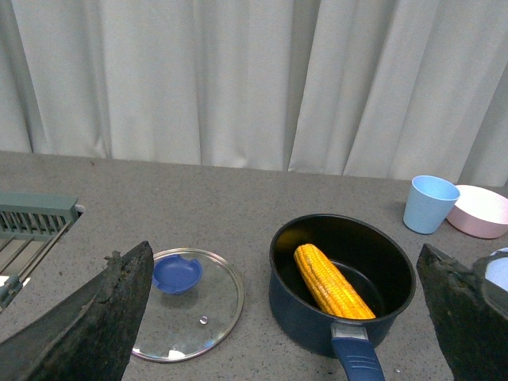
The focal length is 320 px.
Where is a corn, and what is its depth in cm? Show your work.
Pixel: (336, 297)
Edge pixels: (315, 298), (343, 276)
Size in the image = sqrt((343 - 315)**2 + (298 - 276)**2) = 36 px
Physical size ~ 4.3 cm
Depth = focal length * physical size / size in the image = 320 * 4.3 / 36 = 38.2 cm
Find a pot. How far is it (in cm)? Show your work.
Pixel: (371, 261)
Edge pixels: (313, 351), (359, 221)
Size in the image = sqrt((359 - 313)**2 + (351 - 221)**2) = 138 px
Physical size ~ 18.0 cm
Depth = focal length * physical size / size in the image = 320 * 18.0 / 138 = 41.7 cm
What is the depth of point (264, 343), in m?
0.367
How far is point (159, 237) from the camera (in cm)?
51.0
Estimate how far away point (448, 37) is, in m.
0.561
